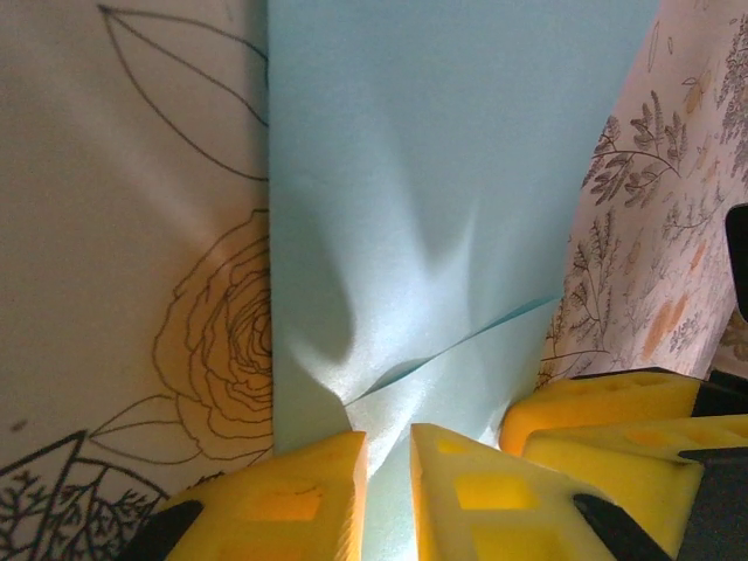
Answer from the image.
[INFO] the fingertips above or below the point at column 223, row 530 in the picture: above
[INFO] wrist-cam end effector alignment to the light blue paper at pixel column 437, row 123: right: 0.8 centimetres / up: 6.2 centimetres
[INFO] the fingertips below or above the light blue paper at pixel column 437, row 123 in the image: below
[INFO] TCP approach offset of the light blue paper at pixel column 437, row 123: 1.2 centimetres
